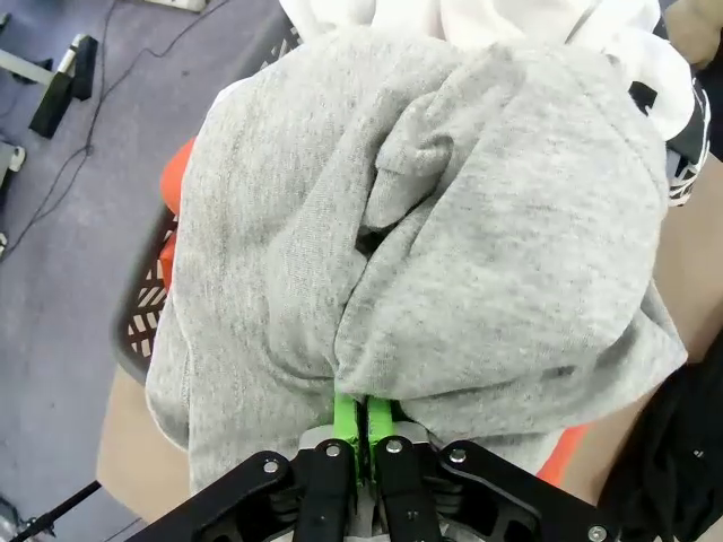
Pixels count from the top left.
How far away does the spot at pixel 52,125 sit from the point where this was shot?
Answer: about 125.8 cm
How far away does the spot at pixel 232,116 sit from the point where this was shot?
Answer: about 12.8 cm
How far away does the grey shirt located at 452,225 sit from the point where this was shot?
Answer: about 9.9 cm
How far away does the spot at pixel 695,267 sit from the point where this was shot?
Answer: about 27.6 cm
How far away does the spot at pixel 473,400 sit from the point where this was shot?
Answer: about 10.9 cm
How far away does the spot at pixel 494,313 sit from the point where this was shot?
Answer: about 9.5 cm
